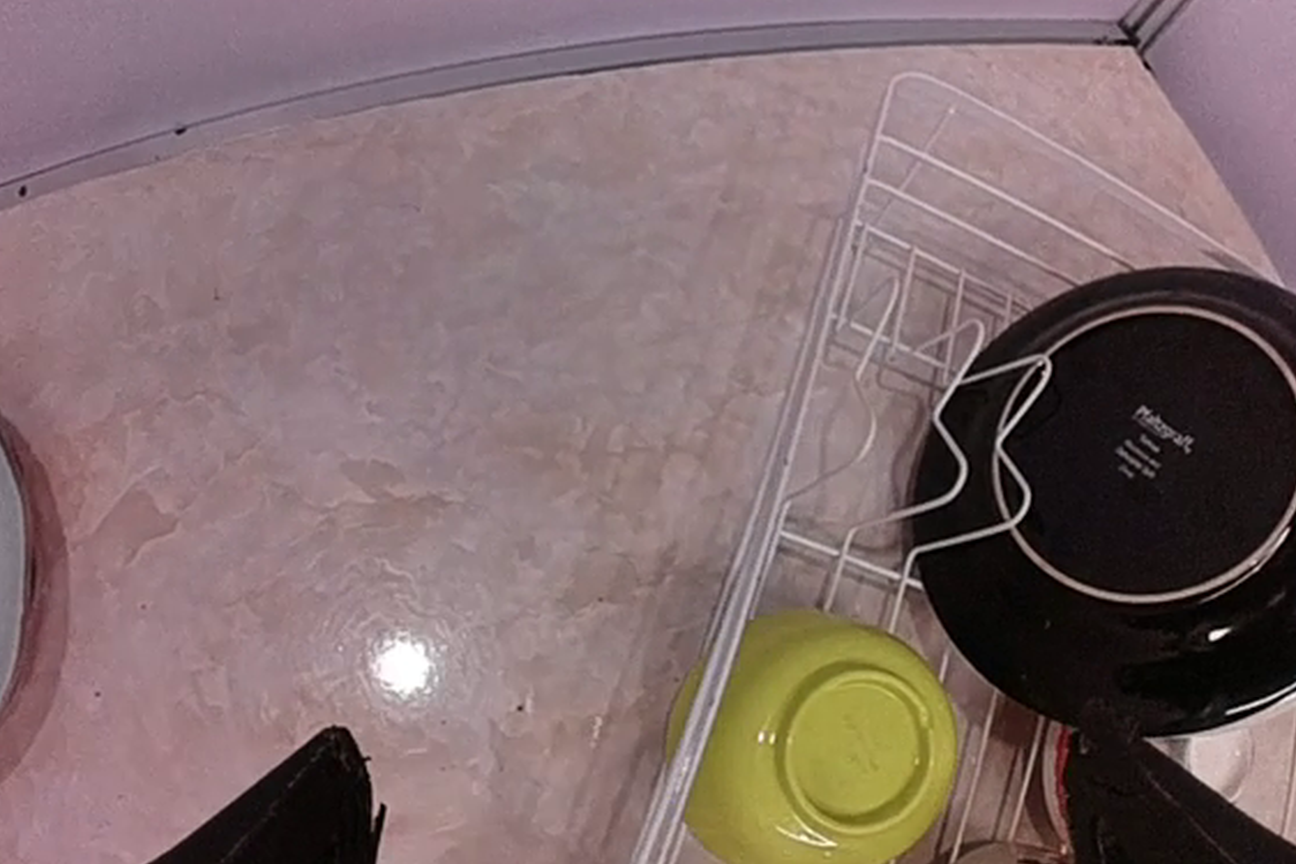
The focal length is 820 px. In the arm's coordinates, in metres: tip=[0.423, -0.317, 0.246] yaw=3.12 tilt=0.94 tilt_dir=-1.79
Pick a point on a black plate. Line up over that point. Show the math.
Black plate: at (1207, 450)
Where the gripper would land: (566, 752)
Offset right in the image ≈ 0.226 m
Offset up in the image ≈ 0.094 m
Image right, in the arm's axes = (cos(yaw), sin(yaw)) = (cos(3.12), sin(3.12)) = (-1.000, 0.022)
Image up, in the arm's axes = (-sin(yaw), cos(yaw)) = (-0.022, -1.000)
Move = offset right × image right + offset up × image up = 0.226 × (-1.000, 0.022) + 0.094 × (-0.022, -1.000) = (-0.228, -0.089) m
Goal = tip + move = (0.423, -0.317) + (-0.228, -0.089) = (0.195, -0.406) m
Length of the move = √((-0.228)² + (-0.089)²) = 0.245 m
Lined up before moving (within 0.02 m)? 0.245 ≥ 0.02, so no
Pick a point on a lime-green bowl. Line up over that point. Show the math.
Lime-green bowl: at (824, 779)
Where the gripper would land: (566, 752)
Offset right in the image ≈ 0.079 m
Offset up in the image ≈ -0.010 m
Image right, in the arm's axes = (cos(yaw), sin(yaw)) = (cos(3.12), sin(3.12)) = (-1.000, 0.022)
Image up, in the arm's axes = (-sin(yaw), cos(yaw)) = (-0.022, -1.000)
Move = offset right × image right + offset up × image up = 0.079 × (-1.000, 0.022) + (-0.010) × (-0.022, -1.000) = (-0.079, 0.012) m
Goal = tip + move = (0.423, -0.317) + (-0.079, 0.012) = (0.344, -0.305) m
Length of the move = √((-0.079)² + 0.012²) = 0.080 m
Lined up before moving (within 0.02 m)? 0.080 ≥ 0.02, so no
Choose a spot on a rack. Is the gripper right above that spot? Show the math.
Rack: at (976, 220)
Where the gripper would land: (566, 752)
Offset right in the image ≈ 0.231 m
Offset up in the image ≈ 0.292 m
Image right, in the arm's axes = (cos(yaw), sin(yaw)) = (cos(3.12), sin(3.12)) = (-1.000, 0.022)
Image up, in the arm's axes = (-sin(yaw), cos(yaw)) = (-0.022, -1.000)
Move = offset right × image right + offset up × image up = 0.231 × (-1.000, 0.022) + 0.292 × (-0.022, -1.000) = (-0.237, -0.287) m
Goal = tip + move = (0.423, -0.317) + (-0.237, -0.287) = (0.186, -0.604) m
Length of the move = √((-0.237)² + (-0.287)²) = 0.372 m
Lined up (within 0.02 m)? 0.372 ≥ 0.02, so no
